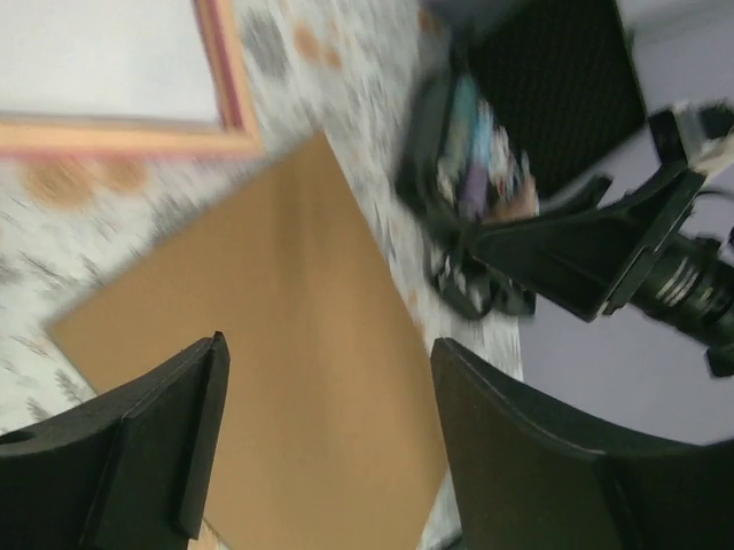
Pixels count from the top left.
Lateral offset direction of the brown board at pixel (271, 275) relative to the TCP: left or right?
Left
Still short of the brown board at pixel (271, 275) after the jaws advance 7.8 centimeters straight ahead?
Yes
